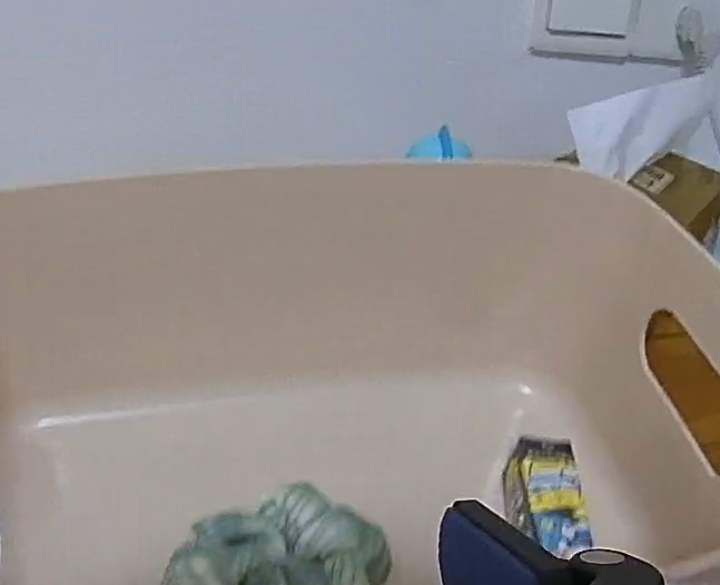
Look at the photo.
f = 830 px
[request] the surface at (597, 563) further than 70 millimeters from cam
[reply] Yep
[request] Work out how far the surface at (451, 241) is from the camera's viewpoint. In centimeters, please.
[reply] 35.0 centimeters
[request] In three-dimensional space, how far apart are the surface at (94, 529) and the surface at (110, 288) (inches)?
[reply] 3.9 inches
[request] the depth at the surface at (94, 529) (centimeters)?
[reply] 31.0 centimeters
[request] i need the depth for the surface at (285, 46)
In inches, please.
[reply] 20.7 inches
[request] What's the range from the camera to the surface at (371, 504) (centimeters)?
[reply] 33.2 centimeters
